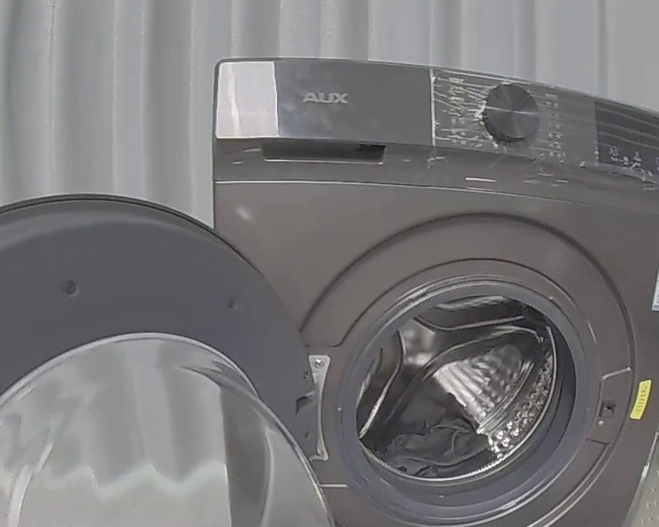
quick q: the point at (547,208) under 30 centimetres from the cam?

No.

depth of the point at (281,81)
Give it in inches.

About 17.4 inches.

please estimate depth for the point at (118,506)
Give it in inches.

About 9.9 inches.

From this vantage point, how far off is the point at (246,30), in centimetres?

About 92.0 centimetres.

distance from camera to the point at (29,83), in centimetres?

About 87.7 centimetres.

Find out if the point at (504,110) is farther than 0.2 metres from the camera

Yes.

